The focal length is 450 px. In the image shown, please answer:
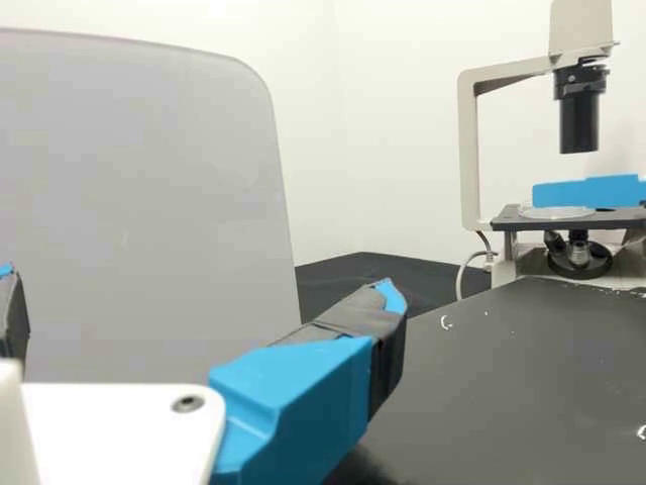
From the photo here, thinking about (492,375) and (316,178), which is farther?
(316,178)

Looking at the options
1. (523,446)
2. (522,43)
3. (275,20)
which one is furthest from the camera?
(275,20)

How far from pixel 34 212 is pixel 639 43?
0.825 metres

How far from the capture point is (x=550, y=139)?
819 millimetres

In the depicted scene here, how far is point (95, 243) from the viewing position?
0.908ft

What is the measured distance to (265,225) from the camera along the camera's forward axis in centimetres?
36.2

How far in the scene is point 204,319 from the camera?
0.326 metres

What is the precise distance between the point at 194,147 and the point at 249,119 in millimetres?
54

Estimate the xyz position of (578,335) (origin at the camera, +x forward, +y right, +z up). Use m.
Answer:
(0.354, 0.200, -0.071)

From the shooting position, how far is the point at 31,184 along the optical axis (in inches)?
10.00

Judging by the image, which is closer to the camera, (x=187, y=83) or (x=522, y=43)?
(x=187, y=83)

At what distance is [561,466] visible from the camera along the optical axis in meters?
0.218

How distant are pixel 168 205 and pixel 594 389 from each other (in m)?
0.294

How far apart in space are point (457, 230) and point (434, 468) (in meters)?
0.867

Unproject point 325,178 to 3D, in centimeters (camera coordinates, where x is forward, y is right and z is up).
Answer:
(123.5, 1.3, 18.1)

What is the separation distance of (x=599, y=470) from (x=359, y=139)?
1.072 meters

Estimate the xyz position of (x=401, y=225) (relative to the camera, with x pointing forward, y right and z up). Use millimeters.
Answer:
(1167, 209, 48)

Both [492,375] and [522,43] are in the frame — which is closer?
[492,375]

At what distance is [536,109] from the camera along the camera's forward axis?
0.828 metres

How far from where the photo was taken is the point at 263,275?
1.190 feet

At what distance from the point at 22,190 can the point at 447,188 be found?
91.4 centimetres

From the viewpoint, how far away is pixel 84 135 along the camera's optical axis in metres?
0.271

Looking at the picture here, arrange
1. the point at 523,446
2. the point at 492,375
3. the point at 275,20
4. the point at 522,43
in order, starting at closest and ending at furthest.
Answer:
1. the point at 523,446
2. the point at 492,375
3. the point at 522,43
4. the point at 275,20
